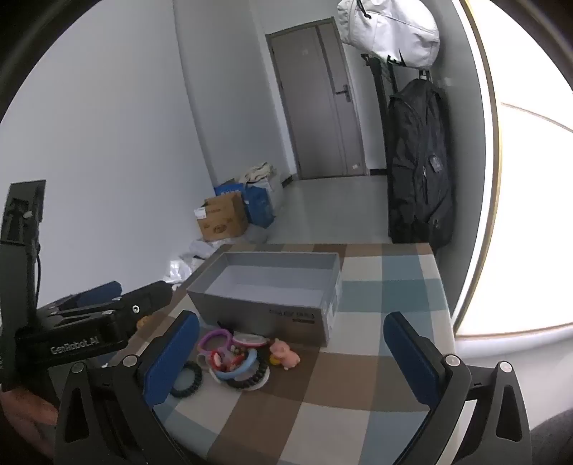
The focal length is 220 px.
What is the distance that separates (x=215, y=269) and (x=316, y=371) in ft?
0.67

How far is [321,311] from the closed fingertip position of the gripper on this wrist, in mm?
77

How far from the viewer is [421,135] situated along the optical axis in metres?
0.36

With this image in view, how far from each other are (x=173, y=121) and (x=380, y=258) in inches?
52.74

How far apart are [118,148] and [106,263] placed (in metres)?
0.55

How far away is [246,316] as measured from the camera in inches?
9.47

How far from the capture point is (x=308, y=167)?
2.56 metres

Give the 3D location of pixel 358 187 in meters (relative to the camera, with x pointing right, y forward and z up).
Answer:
(0.641, 2.023, 0.590)

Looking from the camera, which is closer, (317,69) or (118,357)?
(118,357)

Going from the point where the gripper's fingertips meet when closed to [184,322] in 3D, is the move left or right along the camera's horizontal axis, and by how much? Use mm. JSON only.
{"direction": "left", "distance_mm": 49}

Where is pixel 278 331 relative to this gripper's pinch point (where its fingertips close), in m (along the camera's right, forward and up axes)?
(-0.017, 0.106, -0.056)

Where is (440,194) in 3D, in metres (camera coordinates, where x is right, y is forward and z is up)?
(0.330, 0.403, 0.122)

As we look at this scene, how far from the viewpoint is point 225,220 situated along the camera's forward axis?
1.22 metres

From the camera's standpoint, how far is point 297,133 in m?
2.37

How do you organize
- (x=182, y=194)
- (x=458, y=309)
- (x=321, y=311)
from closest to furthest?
(x=321, y=311) < (x=458, y=309) < (x=182, y=194)

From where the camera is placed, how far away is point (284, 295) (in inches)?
12.29

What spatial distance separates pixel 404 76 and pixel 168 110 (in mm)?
1297

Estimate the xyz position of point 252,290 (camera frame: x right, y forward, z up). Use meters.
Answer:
(-0.063, 0.339, -0.065)

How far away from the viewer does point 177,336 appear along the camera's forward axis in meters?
0.08

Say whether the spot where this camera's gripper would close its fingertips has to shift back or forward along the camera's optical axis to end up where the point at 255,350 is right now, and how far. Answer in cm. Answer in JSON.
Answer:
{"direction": "forward", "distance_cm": 8.5}

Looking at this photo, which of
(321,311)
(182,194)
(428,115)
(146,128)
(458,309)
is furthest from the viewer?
(182,194)

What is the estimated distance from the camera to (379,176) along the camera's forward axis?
226.4 cm

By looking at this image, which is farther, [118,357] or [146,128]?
[146,128]

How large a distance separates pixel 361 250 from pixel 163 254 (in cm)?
108.0

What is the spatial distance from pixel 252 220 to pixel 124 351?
4.089 ft

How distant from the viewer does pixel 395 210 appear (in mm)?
517

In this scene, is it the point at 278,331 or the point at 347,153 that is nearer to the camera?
the point at 278,331
